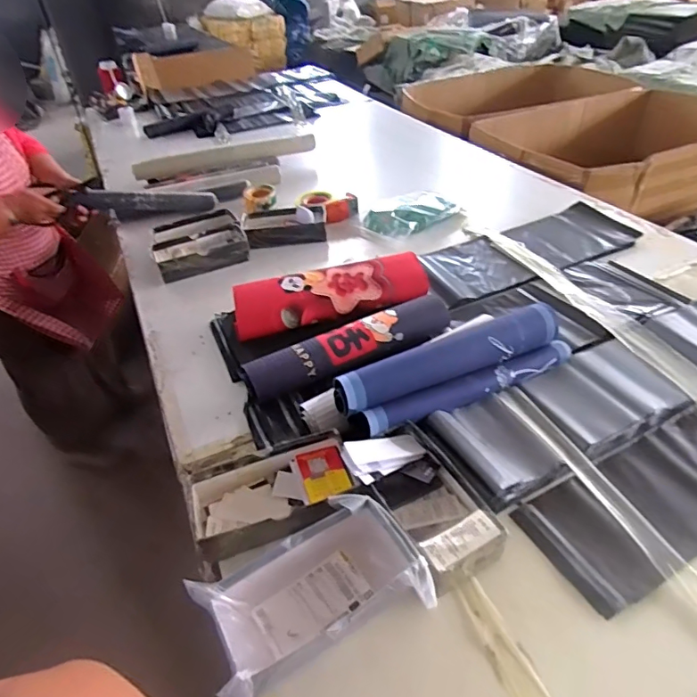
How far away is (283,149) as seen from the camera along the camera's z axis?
1.681m

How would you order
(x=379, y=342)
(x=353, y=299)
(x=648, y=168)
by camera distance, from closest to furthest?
(x=379, y=342) < (x=353, y=299) < (x=648, y=168)

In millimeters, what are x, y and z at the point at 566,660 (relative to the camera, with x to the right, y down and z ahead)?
(232, 332, 538)

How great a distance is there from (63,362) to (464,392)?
133.1 cm

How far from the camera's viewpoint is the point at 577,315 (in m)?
0.970

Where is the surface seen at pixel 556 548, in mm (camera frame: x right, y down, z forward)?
(259, 249, 628)

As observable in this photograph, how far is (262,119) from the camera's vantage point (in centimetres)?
208.3

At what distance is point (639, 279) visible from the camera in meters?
1.066

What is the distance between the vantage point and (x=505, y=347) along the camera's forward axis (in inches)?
31.54

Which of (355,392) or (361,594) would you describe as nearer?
(361,594)

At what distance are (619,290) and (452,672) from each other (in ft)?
2.664

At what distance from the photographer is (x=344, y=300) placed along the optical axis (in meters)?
0.987

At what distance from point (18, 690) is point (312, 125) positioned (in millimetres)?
2093

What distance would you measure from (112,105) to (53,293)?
3.700 ft

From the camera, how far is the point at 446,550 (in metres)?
0.579

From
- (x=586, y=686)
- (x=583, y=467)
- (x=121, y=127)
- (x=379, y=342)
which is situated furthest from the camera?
(x=121, y=127)

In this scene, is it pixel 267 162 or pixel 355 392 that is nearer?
pixel 355 392

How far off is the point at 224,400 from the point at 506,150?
1433 mm

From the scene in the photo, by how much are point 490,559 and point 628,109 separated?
223.0 cm

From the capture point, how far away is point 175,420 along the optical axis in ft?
2.717

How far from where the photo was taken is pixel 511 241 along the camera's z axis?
1.207 metres

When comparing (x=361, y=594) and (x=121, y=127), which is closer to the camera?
(x=361, y=594)

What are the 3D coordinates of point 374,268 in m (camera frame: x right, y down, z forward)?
(0.054, -0.163, 1.032)
